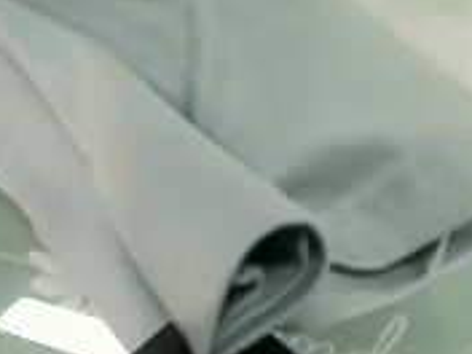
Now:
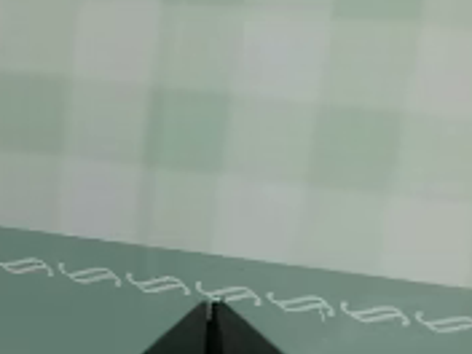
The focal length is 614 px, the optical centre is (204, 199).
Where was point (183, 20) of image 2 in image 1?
out of view
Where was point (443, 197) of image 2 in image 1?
out of view
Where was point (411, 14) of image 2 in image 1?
out of view
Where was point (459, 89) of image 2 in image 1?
out of view
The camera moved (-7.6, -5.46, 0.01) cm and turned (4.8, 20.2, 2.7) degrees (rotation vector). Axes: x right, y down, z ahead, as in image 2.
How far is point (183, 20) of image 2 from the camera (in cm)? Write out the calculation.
In image 1: out of view, so can't triangulate
Estimated depth ≈ 30.0 cm
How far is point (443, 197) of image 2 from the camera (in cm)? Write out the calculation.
In image 1: out of view, so can't triangulate
Estimated depth ≈ 29.8 cm
